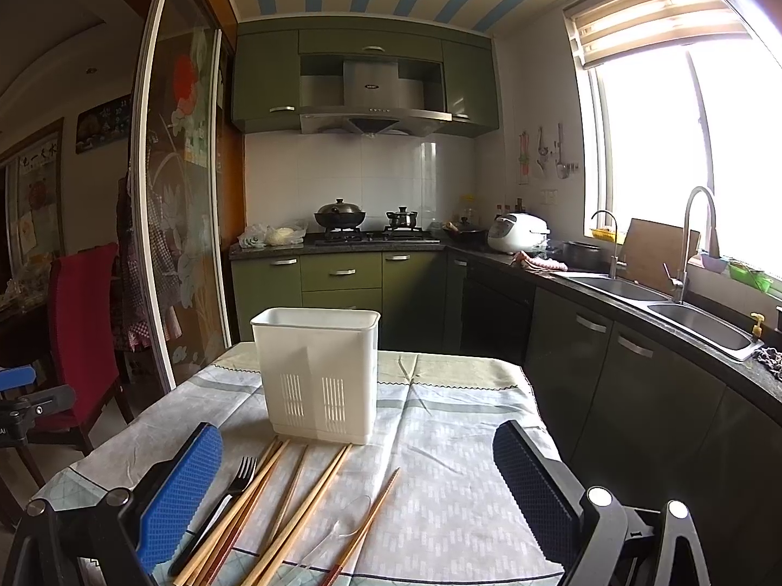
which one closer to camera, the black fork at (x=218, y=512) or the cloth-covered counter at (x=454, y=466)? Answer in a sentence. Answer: Looking at the black fork at (x=218, y=512) and the cloth-covered counter at (x=454, y=466), the camera sits closer to the black fork.
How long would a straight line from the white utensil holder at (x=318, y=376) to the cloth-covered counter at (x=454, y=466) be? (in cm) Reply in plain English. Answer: Straight-line distance, the white utensil holder at (x=318, y=376) to the cloth-covered counter at (x=454, y=466): 19.1 centimetres.
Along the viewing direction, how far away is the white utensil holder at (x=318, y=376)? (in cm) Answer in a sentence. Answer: The depth of the white utensil holder at (x=318, y=376) is 37.6 centimetres.
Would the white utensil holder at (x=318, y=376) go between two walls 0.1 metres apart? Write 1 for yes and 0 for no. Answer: 0
